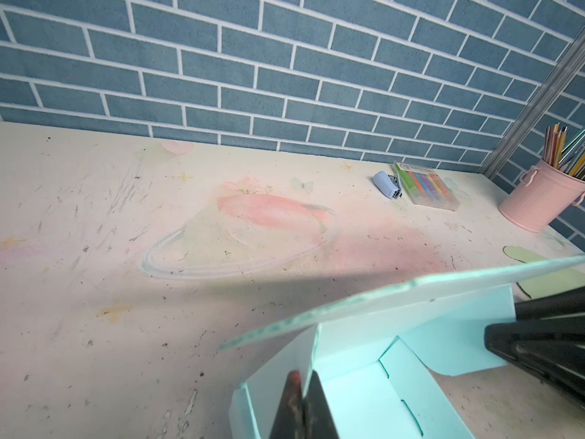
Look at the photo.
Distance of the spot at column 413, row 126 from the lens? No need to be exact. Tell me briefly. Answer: About 61cm from the camera.
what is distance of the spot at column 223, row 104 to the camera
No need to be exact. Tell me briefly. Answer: 50cm, roughly.
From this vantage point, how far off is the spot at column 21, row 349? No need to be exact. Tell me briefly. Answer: Somewhere near 19cm.
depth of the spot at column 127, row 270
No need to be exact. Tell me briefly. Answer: The spot at column 127, row 270 sits about 26cm away.
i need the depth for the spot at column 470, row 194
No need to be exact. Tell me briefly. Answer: Roughly 59cm.
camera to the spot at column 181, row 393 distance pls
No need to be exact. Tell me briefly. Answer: 19cm or so.
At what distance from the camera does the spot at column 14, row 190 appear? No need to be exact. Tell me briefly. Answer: Somewhere near 31cm.
